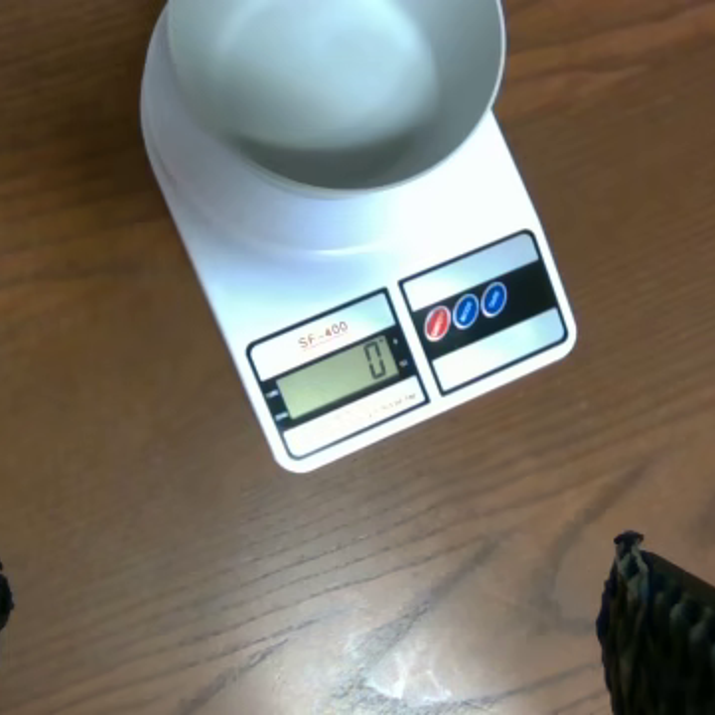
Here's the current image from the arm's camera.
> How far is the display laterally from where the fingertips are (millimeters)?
right by 22 mm
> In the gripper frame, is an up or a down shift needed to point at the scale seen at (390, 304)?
down
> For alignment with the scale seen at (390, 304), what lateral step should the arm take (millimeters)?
right by 36 mm
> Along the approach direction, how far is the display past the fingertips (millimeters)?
roughly 184 mm
